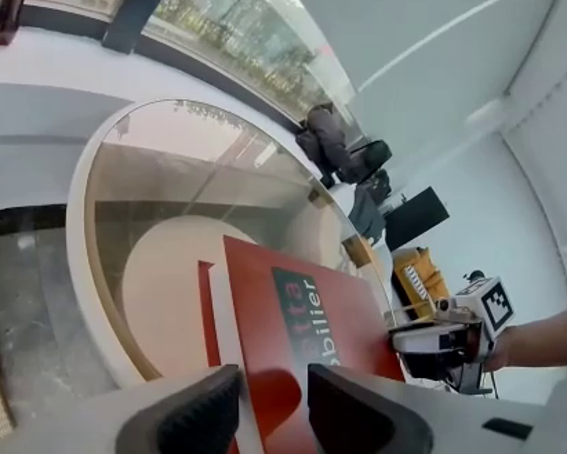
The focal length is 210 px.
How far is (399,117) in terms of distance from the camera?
4.142 ft

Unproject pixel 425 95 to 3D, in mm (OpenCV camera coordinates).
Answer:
(904, -874, 1132)

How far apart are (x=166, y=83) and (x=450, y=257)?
3739 mm

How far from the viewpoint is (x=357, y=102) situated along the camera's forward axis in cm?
95.4

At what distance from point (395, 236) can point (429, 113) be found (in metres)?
1.33

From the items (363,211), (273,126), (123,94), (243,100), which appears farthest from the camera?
(363,211)

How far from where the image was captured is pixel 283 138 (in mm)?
911

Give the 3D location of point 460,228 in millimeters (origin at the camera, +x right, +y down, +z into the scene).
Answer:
(2664, -75, 2667)

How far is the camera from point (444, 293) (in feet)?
8.53

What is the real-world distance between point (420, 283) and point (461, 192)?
60.58 inches

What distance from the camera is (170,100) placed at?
0.833 feet

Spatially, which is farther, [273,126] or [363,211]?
[363,211]

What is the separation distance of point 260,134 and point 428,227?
2.29 metres

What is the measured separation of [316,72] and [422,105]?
34.80 inches

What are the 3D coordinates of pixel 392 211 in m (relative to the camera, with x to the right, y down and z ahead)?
(1.231, -0.198, 2.254)

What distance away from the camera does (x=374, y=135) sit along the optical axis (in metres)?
1.35

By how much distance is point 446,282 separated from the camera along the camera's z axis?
274.8 centimetres

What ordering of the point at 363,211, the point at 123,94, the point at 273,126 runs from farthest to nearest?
1. the point at 363,211
2. the point at 273,126
3. the point at 123,94

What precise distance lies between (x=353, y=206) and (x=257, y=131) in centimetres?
80.8

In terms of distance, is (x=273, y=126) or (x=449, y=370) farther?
(x=273, y=126)

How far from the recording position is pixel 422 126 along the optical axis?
1.56m

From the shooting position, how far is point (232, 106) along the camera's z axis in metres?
0.67
